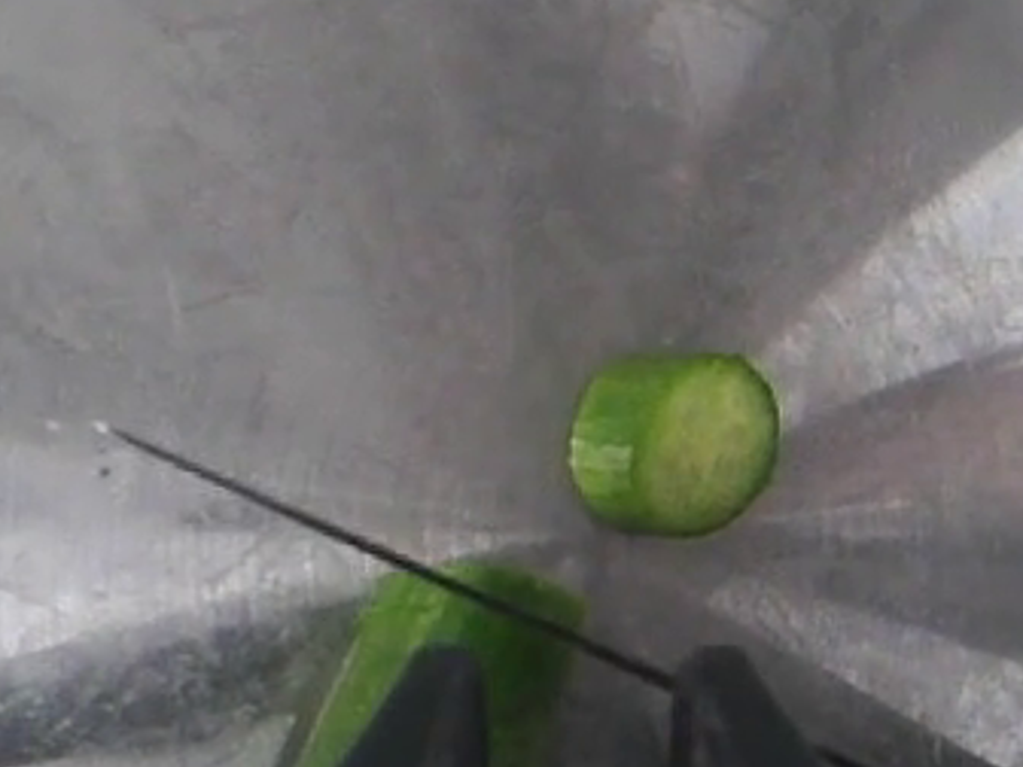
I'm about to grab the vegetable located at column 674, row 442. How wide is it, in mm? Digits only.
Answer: 27
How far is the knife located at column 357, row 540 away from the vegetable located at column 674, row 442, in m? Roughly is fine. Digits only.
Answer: 0.04
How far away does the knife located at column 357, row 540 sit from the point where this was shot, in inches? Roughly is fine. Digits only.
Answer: 7
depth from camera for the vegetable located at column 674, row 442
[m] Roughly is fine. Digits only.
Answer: 0.18
